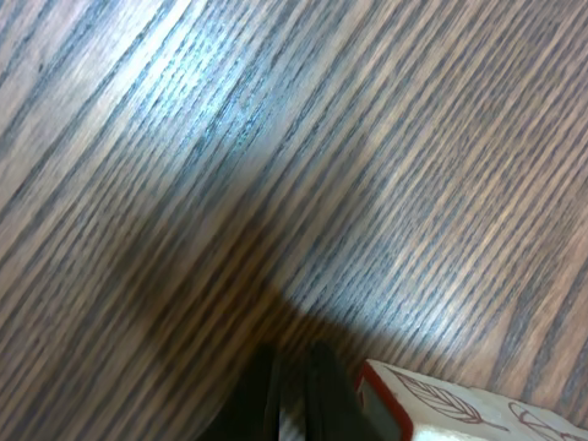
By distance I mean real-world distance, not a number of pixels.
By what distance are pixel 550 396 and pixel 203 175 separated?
11.0 cm

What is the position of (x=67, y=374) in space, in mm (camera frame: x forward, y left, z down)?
(90, 52, 36)

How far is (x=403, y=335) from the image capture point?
101 millimetres

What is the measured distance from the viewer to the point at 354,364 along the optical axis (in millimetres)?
100

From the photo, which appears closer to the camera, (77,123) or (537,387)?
(77,123)

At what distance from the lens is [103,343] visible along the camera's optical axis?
9.1 centimetres

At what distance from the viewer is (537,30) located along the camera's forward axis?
3.85 inches

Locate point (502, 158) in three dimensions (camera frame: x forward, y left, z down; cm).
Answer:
(10.0, -5.2, -1.5)

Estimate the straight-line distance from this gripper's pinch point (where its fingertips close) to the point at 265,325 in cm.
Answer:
1.0

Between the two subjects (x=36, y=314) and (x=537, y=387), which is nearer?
(x=36, y=314)

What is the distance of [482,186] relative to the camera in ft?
0.33

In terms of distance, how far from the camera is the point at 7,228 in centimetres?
8.5

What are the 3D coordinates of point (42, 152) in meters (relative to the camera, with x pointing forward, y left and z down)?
(0.085, 0.055, -0.015)

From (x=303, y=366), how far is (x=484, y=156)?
6.9 centimetres

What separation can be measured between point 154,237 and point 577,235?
0.352 feet

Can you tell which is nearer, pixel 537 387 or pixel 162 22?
pixel 162 22

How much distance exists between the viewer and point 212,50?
0.288ft

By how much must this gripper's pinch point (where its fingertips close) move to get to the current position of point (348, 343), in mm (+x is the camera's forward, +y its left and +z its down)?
(4, -16, -3)

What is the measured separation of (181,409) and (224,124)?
0.07 m

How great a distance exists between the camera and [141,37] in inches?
3.36

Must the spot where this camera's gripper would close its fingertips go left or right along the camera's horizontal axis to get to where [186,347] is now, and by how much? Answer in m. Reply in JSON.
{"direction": "left", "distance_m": 0.023}

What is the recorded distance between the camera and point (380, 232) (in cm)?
9.7

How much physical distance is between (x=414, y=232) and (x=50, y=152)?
3.37 inches

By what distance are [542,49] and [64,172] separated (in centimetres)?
11.7
